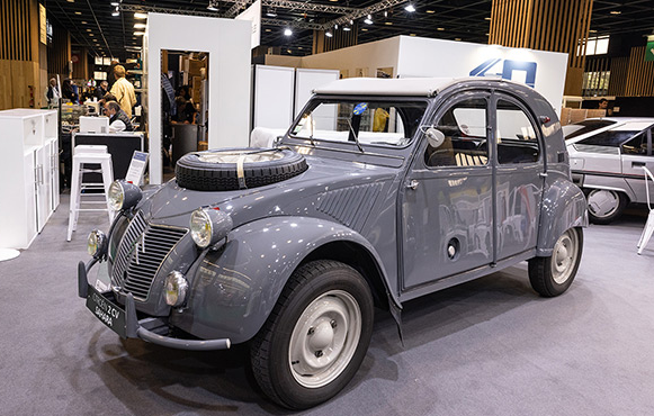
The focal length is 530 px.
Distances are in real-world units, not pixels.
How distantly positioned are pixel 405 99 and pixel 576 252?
2.30 metres

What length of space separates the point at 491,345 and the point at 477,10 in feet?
58.1

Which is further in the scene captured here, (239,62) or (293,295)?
(239,62)

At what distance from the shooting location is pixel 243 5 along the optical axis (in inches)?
697

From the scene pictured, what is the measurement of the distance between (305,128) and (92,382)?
7.26 ft

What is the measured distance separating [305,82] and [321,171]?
7836mm

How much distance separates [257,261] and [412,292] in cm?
125

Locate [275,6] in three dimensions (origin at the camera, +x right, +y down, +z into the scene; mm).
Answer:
(-1812, -7055, 18464)

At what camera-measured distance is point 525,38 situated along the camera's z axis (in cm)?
1172

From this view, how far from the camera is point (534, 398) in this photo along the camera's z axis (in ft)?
9.58

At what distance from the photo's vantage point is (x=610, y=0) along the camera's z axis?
16.0m

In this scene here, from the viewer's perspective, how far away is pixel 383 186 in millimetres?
3035

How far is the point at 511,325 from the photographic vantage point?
3.91m

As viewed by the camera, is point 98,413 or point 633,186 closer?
point 98,413

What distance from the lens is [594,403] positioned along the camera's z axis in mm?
2916

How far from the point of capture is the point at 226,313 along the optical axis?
2.33m

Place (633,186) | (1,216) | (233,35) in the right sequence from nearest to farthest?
(1,216) < (633,186) < (233,35)

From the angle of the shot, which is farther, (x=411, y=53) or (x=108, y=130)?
(x=411, y=53)

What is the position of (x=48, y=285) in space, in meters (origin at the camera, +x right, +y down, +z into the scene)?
(-2.20, 0.61, 4.12)

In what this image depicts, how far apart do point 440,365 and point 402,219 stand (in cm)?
92

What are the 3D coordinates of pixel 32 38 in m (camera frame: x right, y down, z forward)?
(-10.10, -5.80, 17.82)

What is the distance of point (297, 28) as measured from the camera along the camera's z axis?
24.1 metres

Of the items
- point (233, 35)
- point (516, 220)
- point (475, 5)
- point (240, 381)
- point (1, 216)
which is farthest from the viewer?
point (475, 5)
